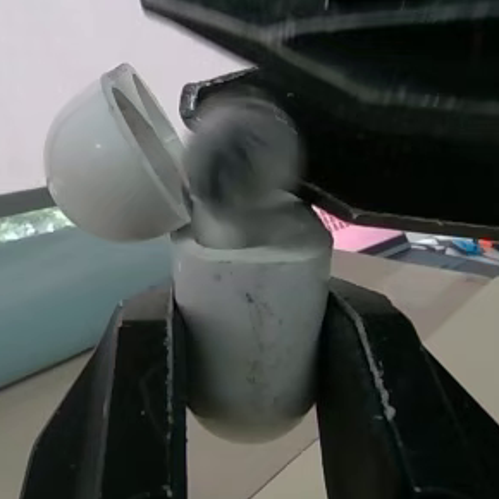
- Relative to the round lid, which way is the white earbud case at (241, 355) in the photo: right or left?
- right
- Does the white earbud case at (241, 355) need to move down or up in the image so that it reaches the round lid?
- up
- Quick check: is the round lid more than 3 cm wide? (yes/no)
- no
